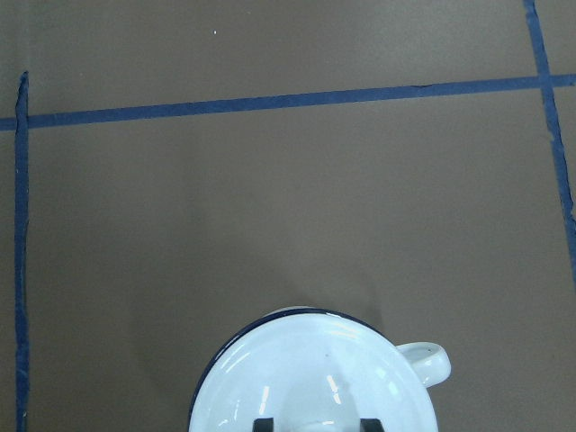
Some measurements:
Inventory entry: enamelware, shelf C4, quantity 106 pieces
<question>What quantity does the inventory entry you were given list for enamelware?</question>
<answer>The entry lists 106 pieces of enamelware.</answer>
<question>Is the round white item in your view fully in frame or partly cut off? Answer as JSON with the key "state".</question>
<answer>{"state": "partly cut off"}</answer>
<question>Estimate the camera's range to the spot at (229, 208).</question>
<answer>12.0 inches</answer>
<question>Could you estimate how far the point @ (315, 378) is from the camera?</question>
<answer>7.9 inches</answer>
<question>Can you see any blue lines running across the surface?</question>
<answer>Yes, there are.</answer>
<question>Not the pixel distance, the real one: how far is the spot at (229, 208) from the point @ (315, 378)?</question>
<answer>5.7 inches</answer>
<question>Please tell me the depth of the spot at (40, 415) as seen from the camera.</question>
<answer>11.2 inches</answer>
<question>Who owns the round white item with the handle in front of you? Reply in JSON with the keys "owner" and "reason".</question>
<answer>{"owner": null, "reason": "I can't tell who owns it from a photo."}</answer>
